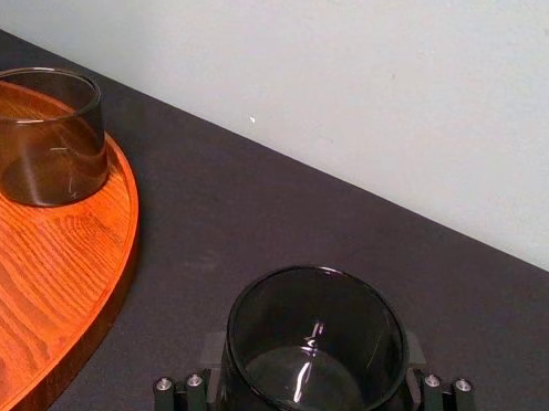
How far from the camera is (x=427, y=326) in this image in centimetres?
24.3

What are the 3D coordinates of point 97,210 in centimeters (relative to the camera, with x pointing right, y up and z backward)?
(-10.8, -0.3, -27.2)

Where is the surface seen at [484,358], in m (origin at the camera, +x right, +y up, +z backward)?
(0.115, -0.084, -0.230)

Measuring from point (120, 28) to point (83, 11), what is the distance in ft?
0.147

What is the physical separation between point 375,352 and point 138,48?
1.127 ft

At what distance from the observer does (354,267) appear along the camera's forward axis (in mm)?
272

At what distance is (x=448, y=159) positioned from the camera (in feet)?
0.996

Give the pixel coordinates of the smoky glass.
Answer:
(314, 329)

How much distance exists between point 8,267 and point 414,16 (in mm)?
275

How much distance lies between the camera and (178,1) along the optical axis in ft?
1.169

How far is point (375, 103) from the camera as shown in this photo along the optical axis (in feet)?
1.024

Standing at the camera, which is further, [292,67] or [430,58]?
[292,67]

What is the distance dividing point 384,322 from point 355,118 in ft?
0.617

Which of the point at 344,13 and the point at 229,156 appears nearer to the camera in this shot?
the point at 344,13

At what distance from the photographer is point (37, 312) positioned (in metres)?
0.211

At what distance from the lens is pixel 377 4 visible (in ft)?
0.920

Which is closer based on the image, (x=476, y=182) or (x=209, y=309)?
(x=209, y=309)

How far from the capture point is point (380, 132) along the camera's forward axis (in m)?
0.320
